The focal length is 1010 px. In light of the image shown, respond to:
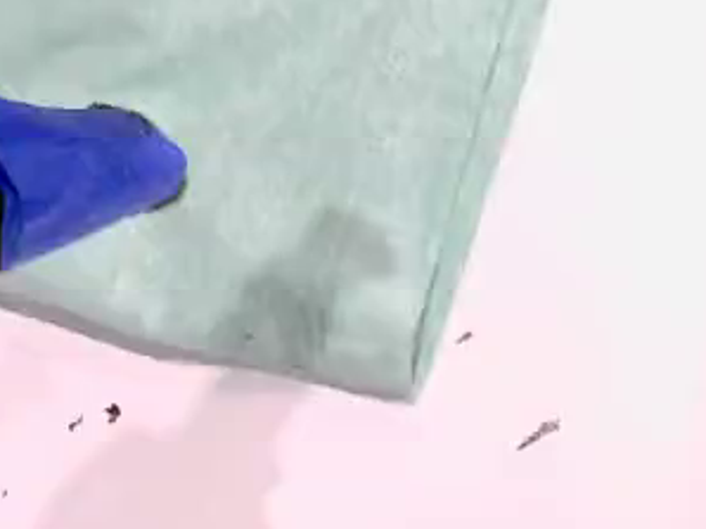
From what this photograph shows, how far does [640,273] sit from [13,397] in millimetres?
101

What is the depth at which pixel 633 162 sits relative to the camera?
0.158m

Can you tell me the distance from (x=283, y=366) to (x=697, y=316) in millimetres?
60

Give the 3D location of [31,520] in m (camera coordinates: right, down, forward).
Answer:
(-0.050, 0.044, 0.161)

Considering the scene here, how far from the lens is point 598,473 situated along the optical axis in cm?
14.6

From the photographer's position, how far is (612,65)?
0.534 feet

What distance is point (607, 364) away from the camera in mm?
150

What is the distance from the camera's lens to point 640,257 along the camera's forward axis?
154 mm

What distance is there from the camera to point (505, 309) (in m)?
0.155

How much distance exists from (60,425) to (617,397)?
8.6 centimetres

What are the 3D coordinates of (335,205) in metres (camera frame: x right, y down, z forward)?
(-0.003, -0.010, 0.157)

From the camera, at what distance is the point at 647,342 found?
150mm

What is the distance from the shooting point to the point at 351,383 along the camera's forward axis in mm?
154

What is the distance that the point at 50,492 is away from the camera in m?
0.162

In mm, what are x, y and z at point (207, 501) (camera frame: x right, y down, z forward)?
(-22, 39, 156)
